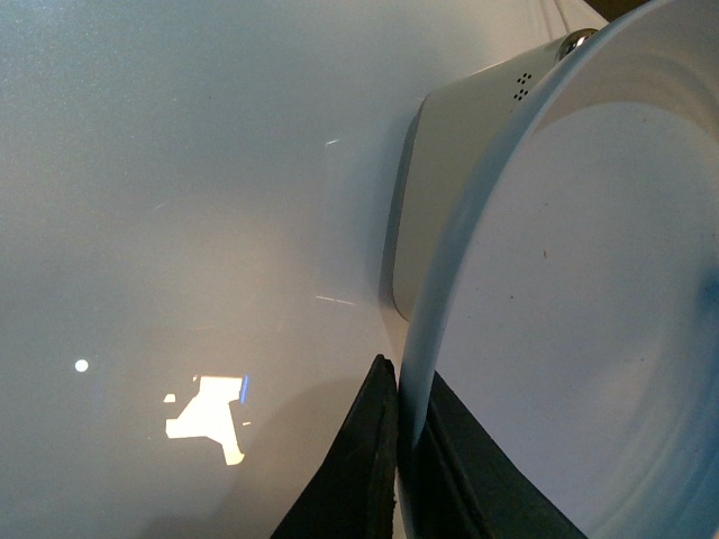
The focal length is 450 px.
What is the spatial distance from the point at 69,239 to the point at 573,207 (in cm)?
32.1

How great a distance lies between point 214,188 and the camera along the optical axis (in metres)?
0.36

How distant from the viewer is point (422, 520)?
0.257 feet

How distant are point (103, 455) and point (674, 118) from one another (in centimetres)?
39.0

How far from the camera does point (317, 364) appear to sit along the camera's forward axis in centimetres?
42.0

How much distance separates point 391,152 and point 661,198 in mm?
327

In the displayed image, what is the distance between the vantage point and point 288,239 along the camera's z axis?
0.40 metres

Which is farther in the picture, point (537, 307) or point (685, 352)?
point (685, 352)

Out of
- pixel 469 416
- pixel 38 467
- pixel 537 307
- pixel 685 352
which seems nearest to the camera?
pixel 469 416

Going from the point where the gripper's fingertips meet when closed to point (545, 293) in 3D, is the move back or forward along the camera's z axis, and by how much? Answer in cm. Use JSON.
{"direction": "forward", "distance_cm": 2.8}

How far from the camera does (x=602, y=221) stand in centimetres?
14.0

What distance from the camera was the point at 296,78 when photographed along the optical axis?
0.40 meters

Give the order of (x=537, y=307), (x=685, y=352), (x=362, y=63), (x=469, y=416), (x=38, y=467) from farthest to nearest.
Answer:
(x=362, y=63), (x=38, y=467), (x=685, y=352), (x=537, y=307), (x=469, y=416)

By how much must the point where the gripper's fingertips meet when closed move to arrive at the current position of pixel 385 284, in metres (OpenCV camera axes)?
(0.018, -0.012, 0.356)

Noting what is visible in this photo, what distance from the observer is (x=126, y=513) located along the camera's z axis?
337 millimetres

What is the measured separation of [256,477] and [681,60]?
0.40 metres

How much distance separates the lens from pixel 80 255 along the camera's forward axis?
315 mm

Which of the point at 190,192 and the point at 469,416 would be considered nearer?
the point at 469,416

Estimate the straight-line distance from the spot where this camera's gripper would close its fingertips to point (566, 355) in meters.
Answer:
0.07

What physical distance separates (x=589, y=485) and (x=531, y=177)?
0.381 ft

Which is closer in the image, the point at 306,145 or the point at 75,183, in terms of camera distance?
the point at 75,183

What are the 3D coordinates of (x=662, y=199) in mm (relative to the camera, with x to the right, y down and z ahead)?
(105, -27, 154)

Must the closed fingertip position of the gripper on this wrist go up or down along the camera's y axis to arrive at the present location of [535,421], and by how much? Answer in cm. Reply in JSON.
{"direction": "down", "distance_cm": 2.4}

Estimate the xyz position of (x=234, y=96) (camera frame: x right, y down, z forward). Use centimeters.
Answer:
(-10.4, -15.0, 37.1)

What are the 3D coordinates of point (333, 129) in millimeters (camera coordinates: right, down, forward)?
(-24, -137, 421)

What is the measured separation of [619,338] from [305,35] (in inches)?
14.64

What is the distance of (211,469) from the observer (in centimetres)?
37.0
